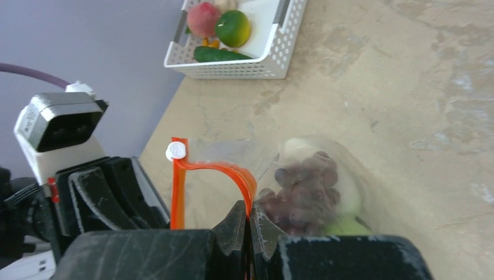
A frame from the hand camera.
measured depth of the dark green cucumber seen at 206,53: 520mm
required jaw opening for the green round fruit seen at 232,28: 71mm
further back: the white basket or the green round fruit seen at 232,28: the green round fruit
